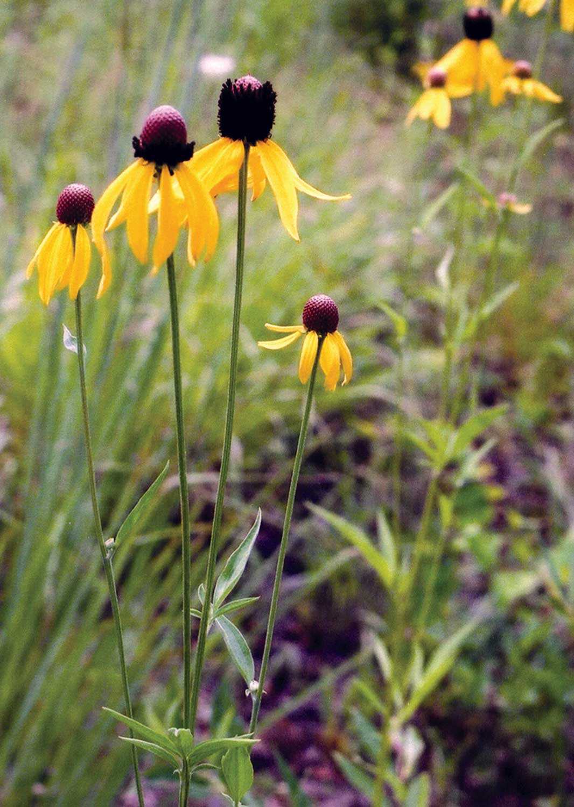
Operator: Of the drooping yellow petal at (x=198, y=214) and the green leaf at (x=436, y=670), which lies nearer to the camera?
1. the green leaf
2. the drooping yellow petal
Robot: 2.
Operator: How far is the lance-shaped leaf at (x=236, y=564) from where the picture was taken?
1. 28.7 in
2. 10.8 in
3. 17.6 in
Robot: 3.
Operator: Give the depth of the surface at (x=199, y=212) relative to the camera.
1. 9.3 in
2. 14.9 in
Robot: 2.
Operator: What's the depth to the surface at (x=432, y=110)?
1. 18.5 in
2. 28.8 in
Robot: 2.
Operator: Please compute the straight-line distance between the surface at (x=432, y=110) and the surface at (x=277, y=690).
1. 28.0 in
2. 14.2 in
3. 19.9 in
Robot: 3.
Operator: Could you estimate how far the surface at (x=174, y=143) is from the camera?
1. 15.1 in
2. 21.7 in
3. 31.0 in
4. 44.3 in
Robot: 1.
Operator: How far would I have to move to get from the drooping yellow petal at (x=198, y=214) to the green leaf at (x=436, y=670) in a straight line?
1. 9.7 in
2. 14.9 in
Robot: 2.
